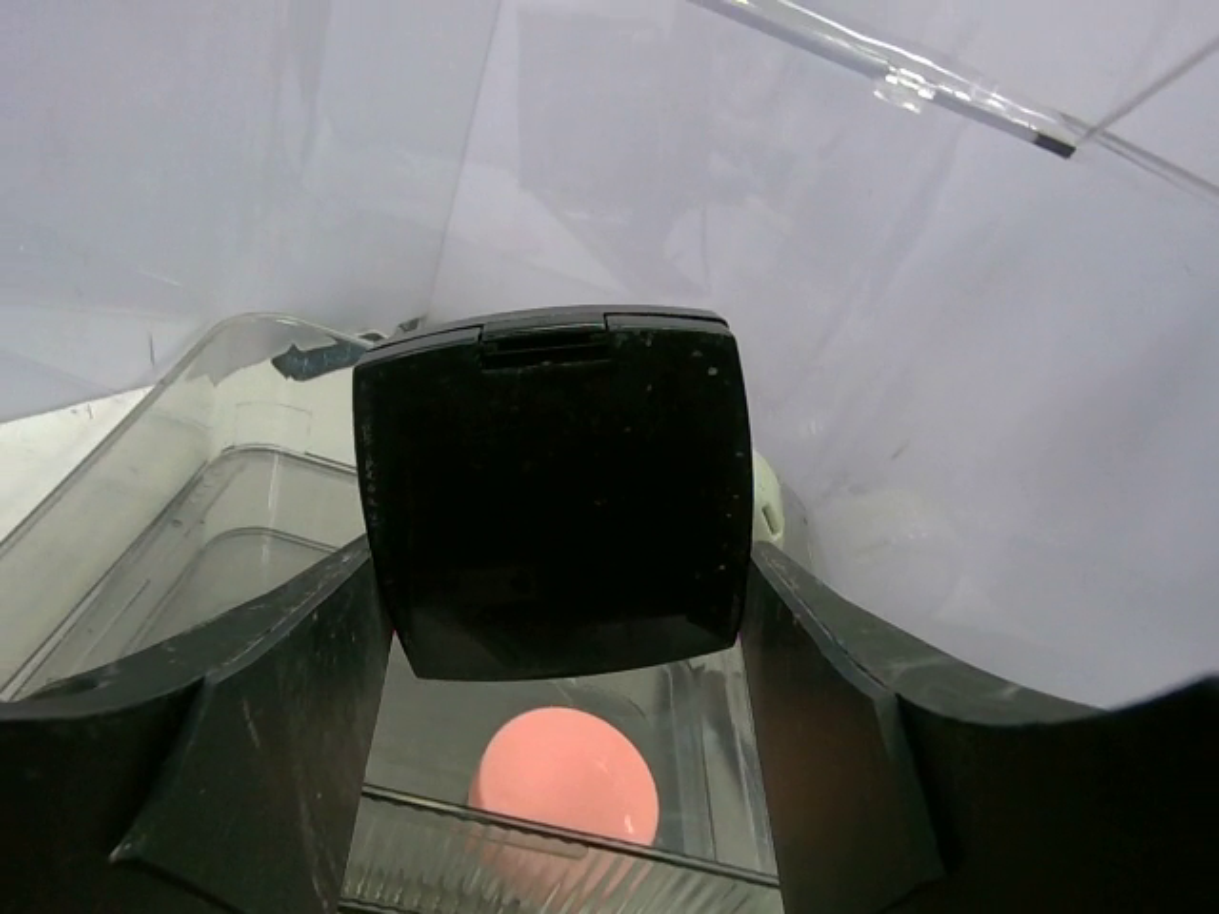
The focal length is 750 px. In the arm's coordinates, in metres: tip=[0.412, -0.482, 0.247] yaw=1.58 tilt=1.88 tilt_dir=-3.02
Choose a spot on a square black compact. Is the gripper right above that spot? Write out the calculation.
Square black compact: pixel (553, 496)
Where the gripper would land: (568, 548)
Gap right in the image ≈ -0.009 m
Gap up in the image ≈ -0.012 m, ignoring height (the point only appears above the landing spot because of the viewpoint)
Image right, in the arm's axes = (cos(yaw), sin(yaw)) = (cos(1.58), sin(1.58)) = (-0.009, 1.000)
Image up, in the arm's axes = (-sin(yaw), cos(yaw)) = (-1.000, -0.009)
Move = gap right × image right + gap up × image up = -0.009 × (-0.009, 1.000) + (-0.012) × (-1.000, -0.009) = (0.012, -0.009) m
New position = tip + move = (0.412, -0.482) + (0.012, -0.009) = (0.424, -0.491) m
Distance to move = √(0.012² + (-0.009)²) = 0.015 m
Lined up (within 0.02 m)? 0.015 < 0.02, so yes
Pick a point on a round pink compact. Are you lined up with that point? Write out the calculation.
Round pink compact: pixel (568, 772)
Where the gripper would land: (568, 548)
Gap right in the image ≈ 0.031 m
Gap up in the image ≈ 0.023 m, ignoring height (the point only appears below the landing spot because of the viewpoint)
Image right, in the arm's axes = (cos(yaw), sin(yaw)) = (cos(1.58), sin(1.58)) = (-0.009, 1.000)
Image up, in the arm's axes = (-sin(yaw), cos(yaw)) = (-1.000, -0.009)
Move = gap right × image right + gap up × image up = 0.031 × (-0.009, 1.000) + 0.023 × (-1.000, -0.009) = (-0.023, 0.031) m
New position = tip + move = (0.412, -0.482) + (-0.023, 0.031) = (0.389, -0.451) m
Distance to move = √((-0.023)² + 0.031²) = 0.039 m
Lined up (within 0.02 m)? 0.039 ≥ 0.02, so no
